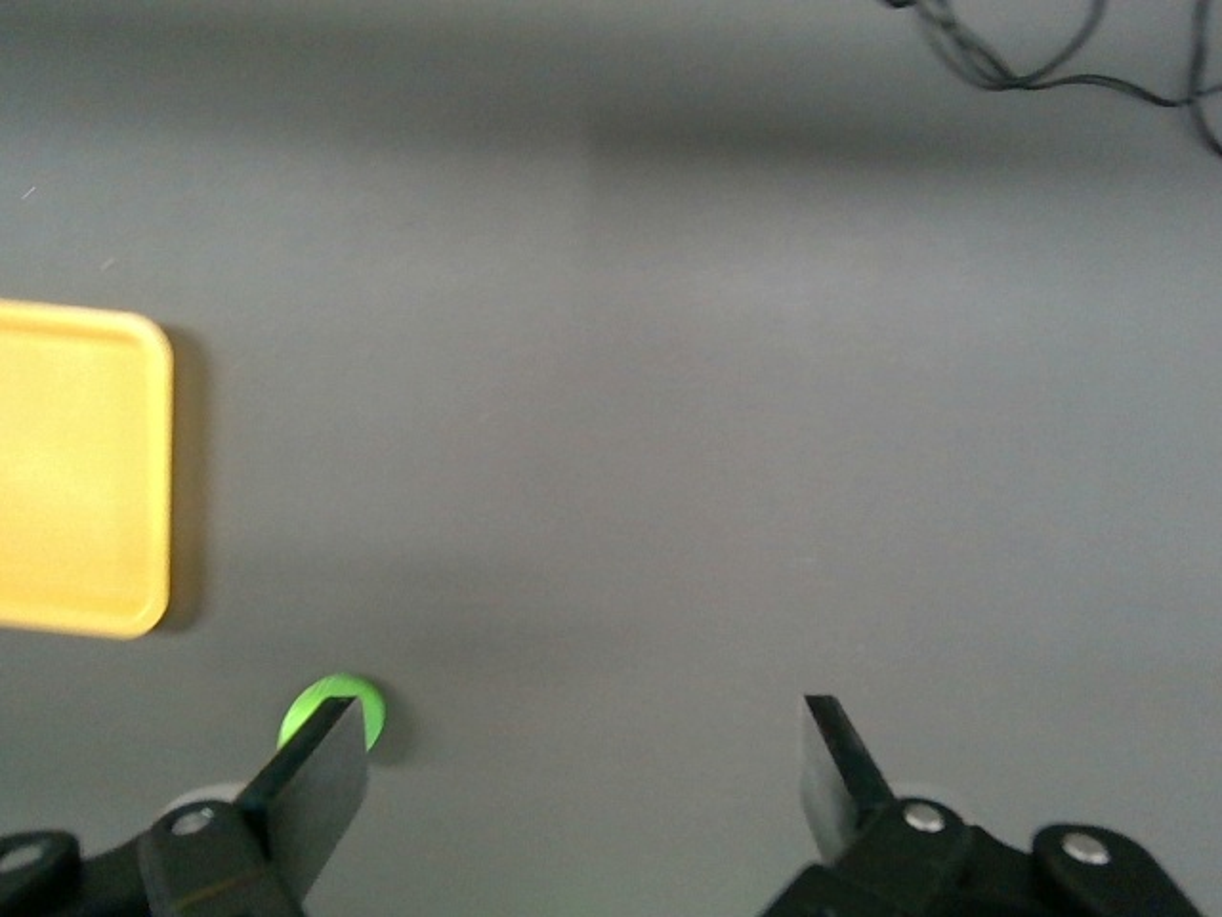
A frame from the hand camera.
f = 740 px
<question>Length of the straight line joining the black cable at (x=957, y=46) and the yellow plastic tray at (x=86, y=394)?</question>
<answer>about 75 cm</answer>
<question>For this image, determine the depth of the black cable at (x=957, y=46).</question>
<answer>about 55 cm</answer>
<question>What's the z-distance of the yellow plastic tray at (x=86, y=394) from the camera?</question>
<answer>about 61 cm</answer>
